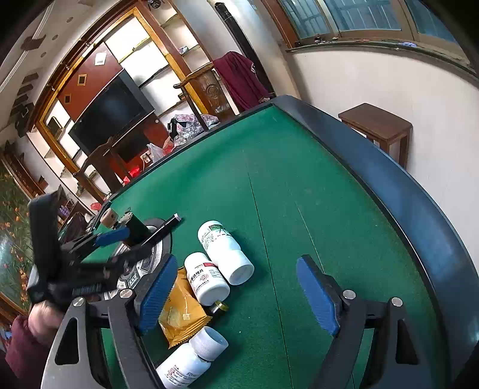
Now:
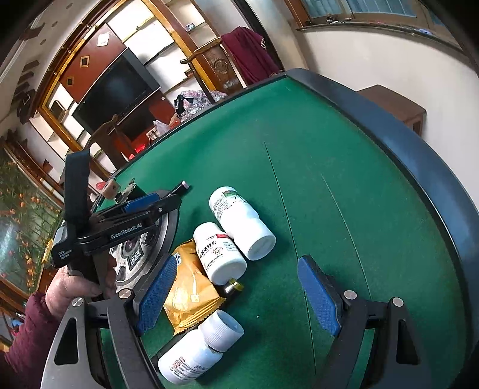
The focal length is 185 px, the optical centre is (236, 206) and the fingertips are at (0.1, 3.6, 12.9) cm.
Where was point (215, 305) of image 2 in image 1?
[203, 322]
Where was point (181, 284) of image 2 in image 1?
[175, 304]
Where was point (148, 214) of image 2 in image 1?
[145, 243]
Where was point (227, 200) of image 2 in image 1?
[213, 233]
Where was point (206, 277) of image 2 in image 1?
[195, 299]
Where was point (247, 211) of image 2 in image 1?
[230, 243]
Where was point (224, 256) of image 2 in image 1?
[209, 282]
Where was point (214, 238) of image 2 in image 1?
[202, 266]
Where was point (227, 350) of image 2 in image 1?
[214, 360]
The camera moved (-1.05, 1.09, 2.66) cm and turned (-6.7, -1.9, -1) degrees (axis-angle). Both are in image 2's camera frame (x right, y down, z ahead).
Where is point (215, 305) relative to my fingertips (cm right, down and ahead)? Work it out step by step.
Same point in image 1: (203, 322)
Lens distortion: too large to triangulate
Depth by eye ≈ 13.2 cm
Right of the camera ≈ -1.7 cm
Down from the camera ≈ 7.9 cm
From the fingertips = (right, down, depth) - fingertips = (-1.7, 7.9, 13.2) - (0.1, 3.6, 12.9) = (-1.8, 4.3, 0.3) cm
Is that point where the fingertips would close? no
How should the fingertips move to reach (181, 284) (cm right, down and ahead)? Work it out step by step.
Same point in image 1: (175, 304)
Lens distortion: too large to triangulate
Depth by eye ≈ 14.9 cm
Right of the camera ≈ -4.9 cm
Down from the camera ≈ 6.9 cm
From the fingertips = (right, down, depth) - fingertips = (-4.9, 6.9, 14.9) - (0.1, 3.6, 12.9) = (-5.0, 3.3, 2.0) cm
Is that point where the fingertips would close? no
